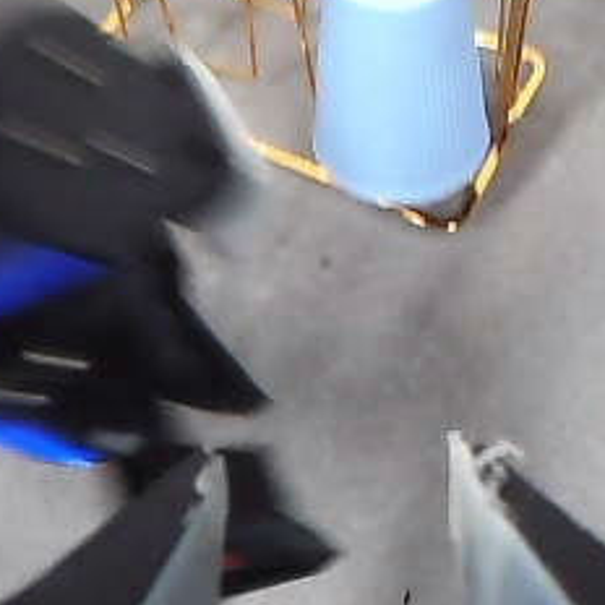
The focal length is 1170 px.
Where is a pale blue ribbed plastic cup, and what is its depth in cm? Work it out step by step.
Location: (402, 136)
Edge pixels: (320, 54), (479, 62)
Span in pixels = √((479 − 320)² + (62 − 54)²) = 159 px
Physical span ≈ 7.0 cm
Distance from the camera = focal length × physical span ÷ span in pixels = 1170 × 7.0 ÷ 159 = 51.5 cm
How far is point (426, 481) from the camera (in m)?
0.499
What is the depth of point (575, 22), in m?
0.642
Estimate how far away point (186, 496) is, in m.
0.126
